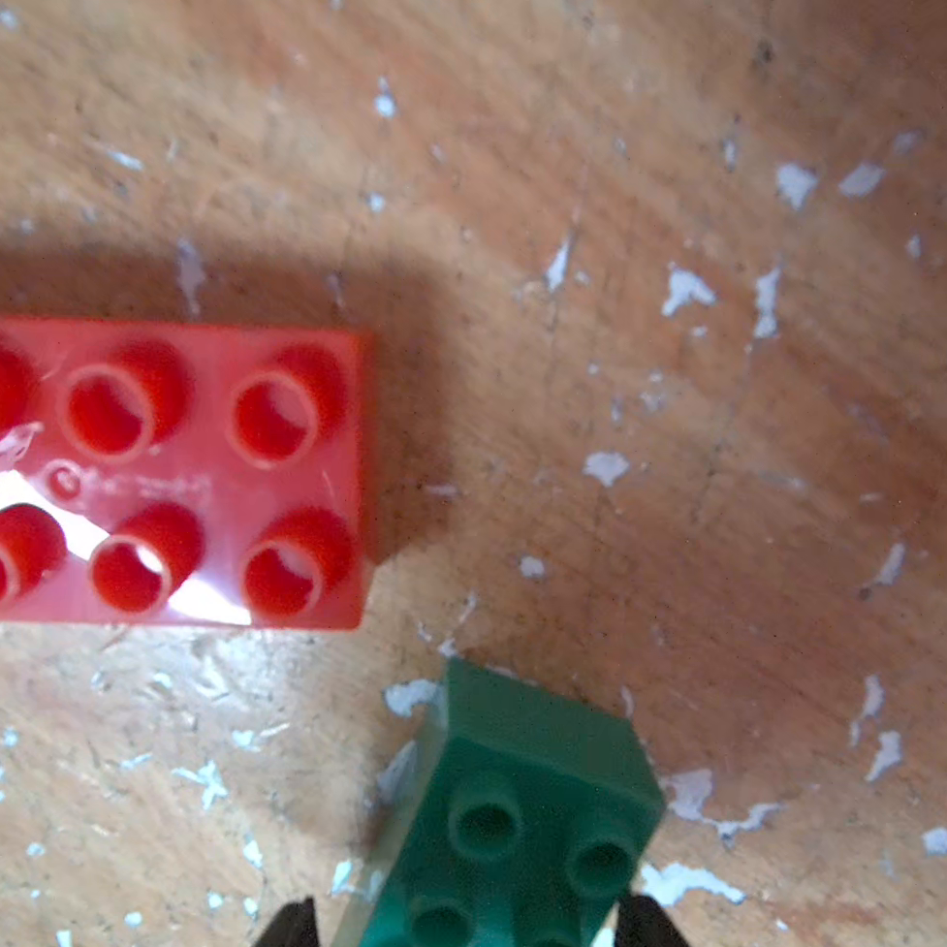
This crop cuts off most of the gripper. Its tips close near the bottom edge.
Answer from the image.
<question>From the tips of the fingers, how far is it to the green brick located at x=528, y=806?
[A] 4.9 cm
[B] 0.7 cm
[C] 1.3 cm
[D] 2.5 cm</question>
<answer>D</answer>
